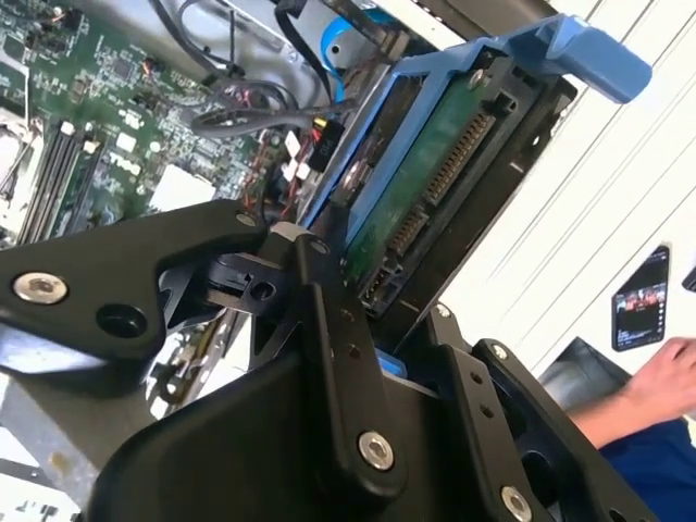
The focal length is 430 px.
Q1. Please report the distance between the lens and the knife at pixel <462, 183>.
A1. No knife in this image

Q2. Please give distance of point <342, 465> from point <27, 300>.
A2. Approx. 2.1 inches

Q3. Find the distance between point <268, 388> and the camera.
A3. Approx. 3.0 inches

